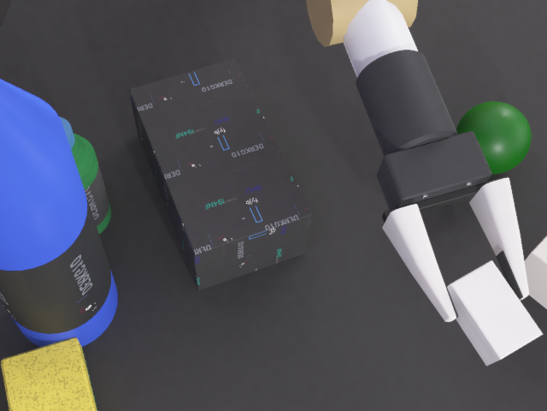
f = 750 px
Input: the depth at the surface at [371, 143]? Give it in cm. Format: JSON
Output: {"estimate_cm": 73.7}
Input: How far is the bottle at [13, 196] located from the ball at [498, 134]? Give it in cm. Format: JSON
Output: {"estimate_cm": 43.1}
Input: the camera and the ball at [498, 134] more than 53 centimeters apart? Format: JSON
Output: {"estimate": true}
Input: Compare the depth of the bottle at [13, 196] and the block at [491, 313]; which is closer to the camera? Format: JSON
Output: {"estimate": "bottle"}
